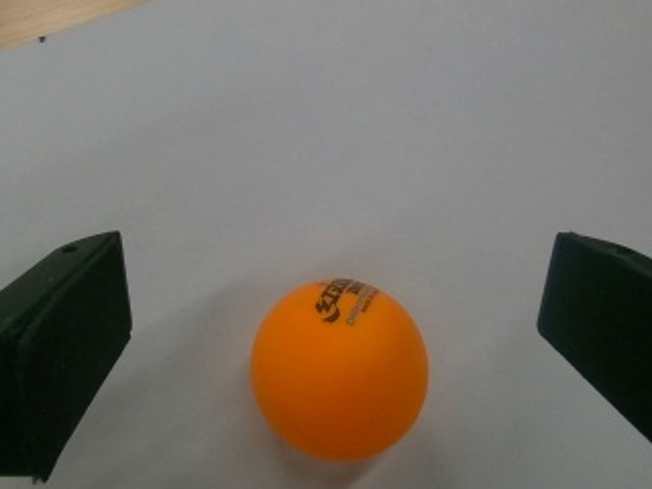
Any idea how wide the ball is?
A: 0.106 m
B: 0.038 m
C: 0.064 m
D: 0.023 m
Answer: B: 0.038 m
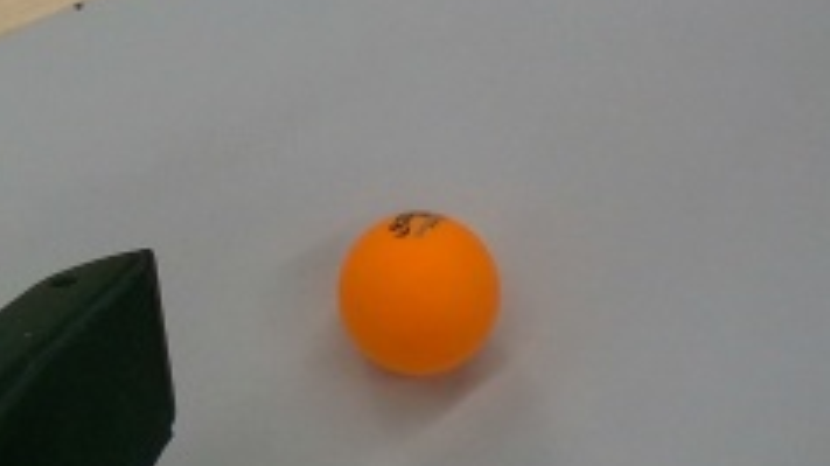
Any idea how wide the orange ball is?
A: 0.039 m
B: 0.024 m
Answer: A: 0.039 m
